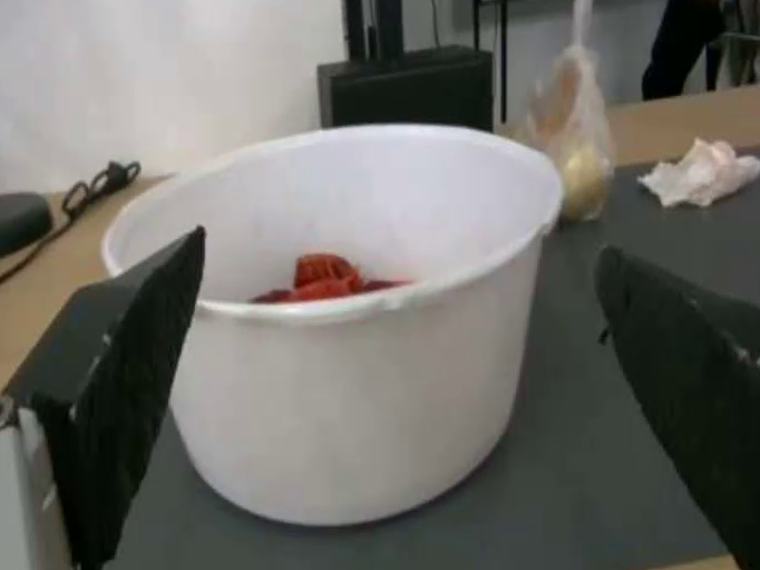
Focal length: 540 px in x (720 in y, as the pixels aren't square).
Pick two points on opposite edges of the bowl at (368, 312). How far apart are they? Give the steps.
Physical size: about 22.1 cm
Edges: (297, 136), (441, 492)
Size in the image = sqrt((441 - 297)^2 + (492 - 136)^2) = 384 px
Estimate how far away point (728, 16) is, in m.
2.12
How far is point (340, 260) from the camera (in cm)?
38.7
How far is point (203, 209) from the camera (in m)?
0.35
